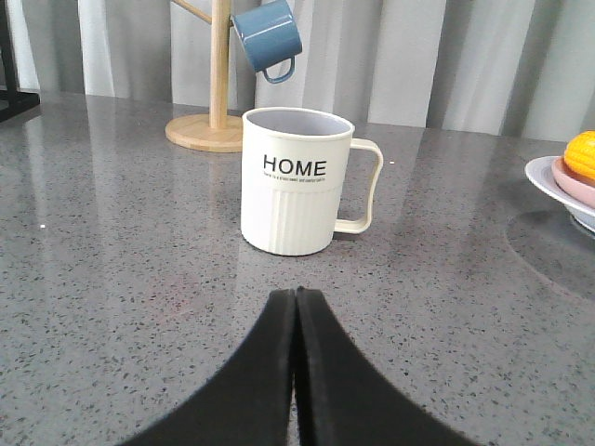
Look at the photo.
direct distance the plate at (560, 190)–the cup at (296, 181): 0.282 meters
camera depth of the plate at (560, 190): 0.443 meters
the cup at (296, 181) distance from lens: 0.320 meters
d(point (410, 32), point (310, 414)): 0.715 meters
